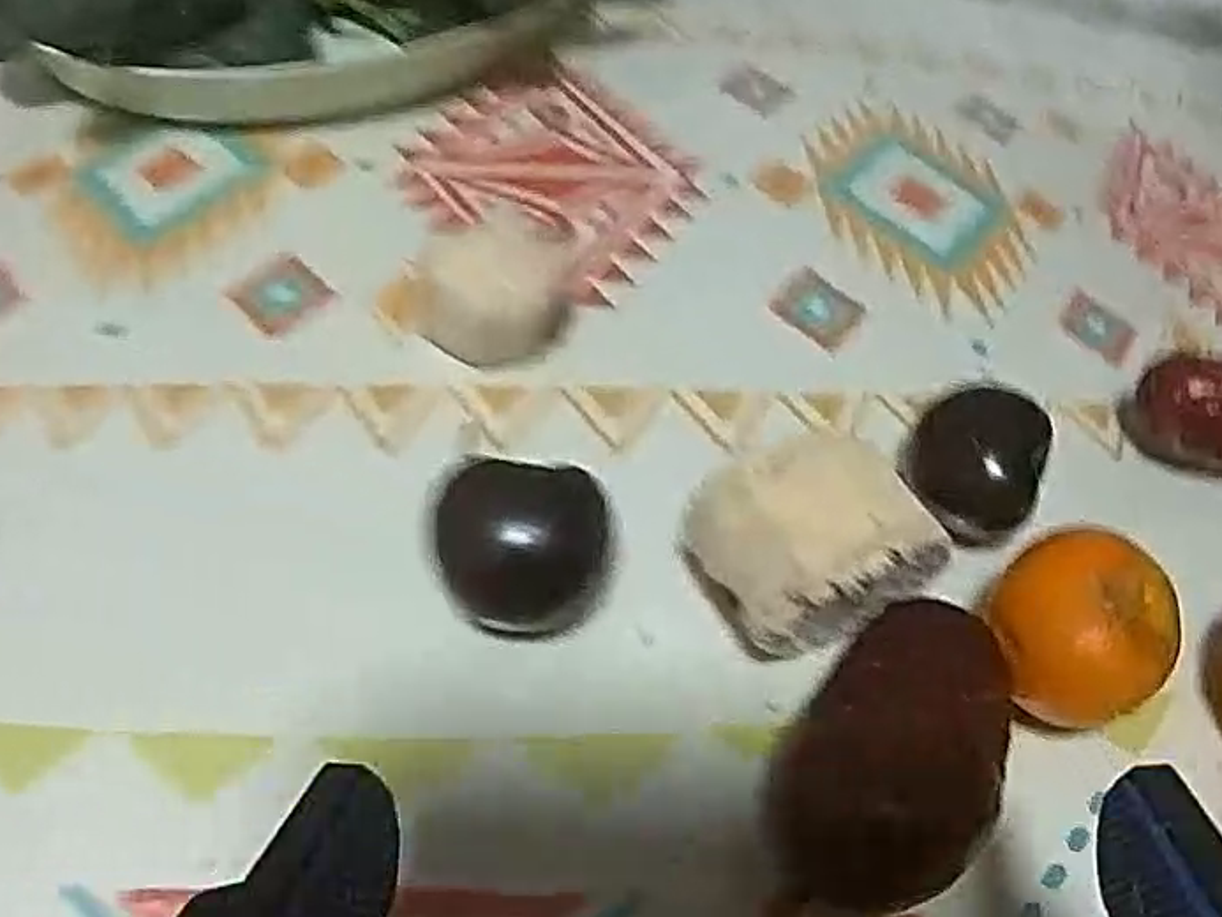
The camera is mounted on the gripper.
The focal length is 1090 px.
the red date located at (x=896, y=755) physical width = 31 mm
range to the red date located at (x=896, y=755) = 136 mm
